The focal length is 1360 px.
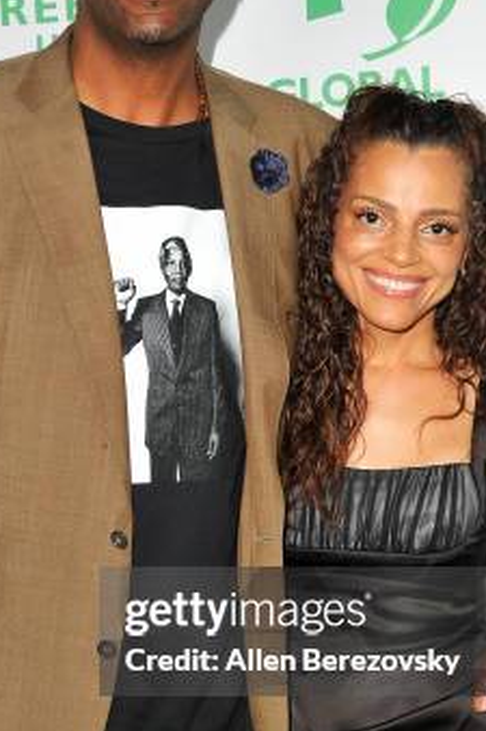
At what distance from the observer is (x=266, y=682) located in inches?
73.4

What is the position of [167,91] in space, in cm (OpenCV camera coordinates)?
(-11, -39, 194)

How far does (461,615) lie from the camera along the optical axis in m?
1.88

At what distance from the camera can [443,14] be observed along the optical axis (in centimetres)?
254

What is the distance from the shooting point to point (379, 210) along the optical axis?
1960 millimetres

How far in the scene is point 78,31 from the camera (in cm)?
196

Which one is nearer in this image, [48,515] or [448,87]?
[48,515]

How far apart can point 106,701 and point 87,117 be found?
0.80 metres

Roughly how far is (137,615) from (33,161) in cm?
62

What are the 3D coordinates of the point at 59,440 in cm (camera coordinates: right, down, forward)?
(-24, 10, 176)

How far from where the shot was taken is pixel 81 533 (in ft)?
5.78

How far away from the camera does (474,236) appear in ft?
6.65

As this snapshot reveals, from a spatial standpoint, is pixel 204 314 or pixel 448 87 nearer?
pixel 204 314

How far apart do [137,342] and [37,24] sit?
100 cm

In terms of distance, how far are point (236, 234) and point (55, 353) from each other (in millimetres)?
319

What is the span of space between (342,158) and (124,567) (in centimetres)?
68

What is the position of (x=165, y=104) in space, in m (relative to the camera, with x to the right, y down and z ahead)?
(-0.11, -0.37, 1.95)

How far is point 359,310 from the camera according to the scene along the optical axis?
6.57ft

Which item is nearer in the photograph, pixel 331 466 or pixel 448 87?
pixel 331 466

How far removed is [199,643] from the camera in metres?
1.85

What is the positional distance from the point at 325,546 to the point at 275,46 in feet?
3.58
